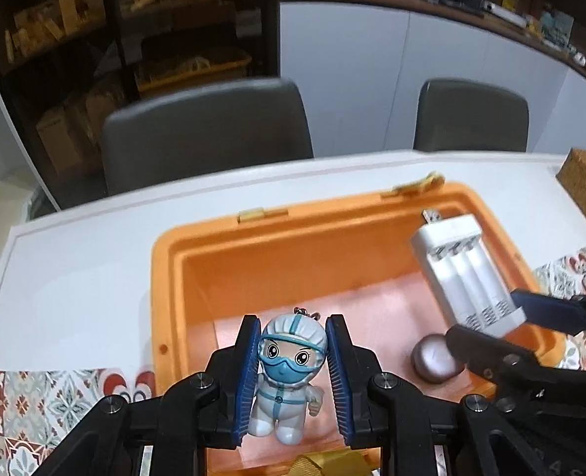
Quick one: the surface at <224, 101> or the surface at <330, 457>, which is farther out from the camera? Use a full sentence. Out of the surface at <330, 457> and the surface at <224, 101>, the one further from the camera is the surface at <224, 101>.
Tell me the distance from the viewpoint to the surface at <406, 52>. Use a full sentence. Judging by eye, the surface at <406, 52> is 30.1 inches from the camera.
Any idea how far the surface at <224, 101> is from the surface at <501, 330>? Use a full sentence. The 3D distance between the surface at <224, 101> and the surface at <501, 330> comes to 19.8 inches.
